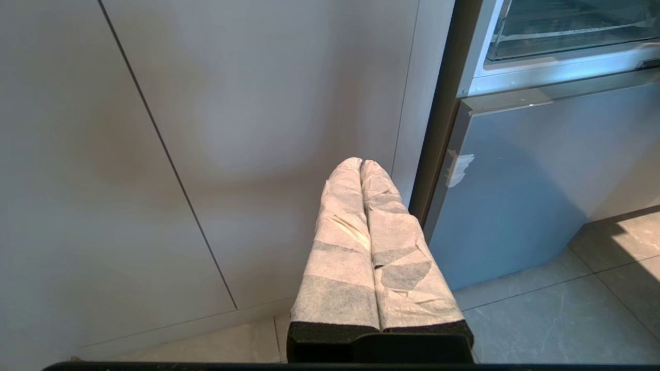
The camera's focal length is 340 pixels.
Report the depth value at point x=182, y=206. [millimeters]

713 millimeters

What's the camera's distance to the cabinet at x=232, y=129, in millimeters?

620 millimeters

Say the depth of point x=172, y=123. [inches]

22.8 inches

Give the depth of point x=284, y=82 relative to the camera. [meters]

0.586 meters

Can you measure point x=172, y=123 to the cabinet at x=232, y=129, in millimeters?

99 millimeters

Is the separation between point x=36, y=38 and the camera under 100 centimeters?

yep

